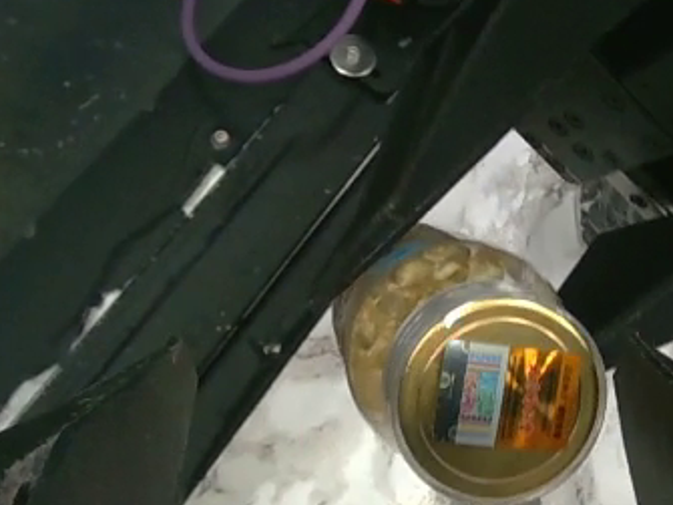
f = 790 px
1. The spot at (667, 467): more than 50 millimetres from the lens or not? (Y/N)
Y.
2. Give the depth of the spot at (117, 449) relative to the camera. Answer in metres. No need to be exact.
Roughly 0.12 metres.
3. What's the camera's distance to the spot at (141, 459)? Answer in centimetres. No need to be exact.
Roughly 13 centimetres.
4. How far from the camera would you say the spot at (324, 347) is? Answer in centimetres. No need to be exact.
Roughly 46 centimetres.
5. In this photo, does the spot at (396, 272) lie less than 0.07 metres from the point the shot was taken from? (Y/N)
N.
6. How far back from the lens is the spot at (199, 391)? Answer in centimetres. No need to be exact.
Roughly 45 centimetres.
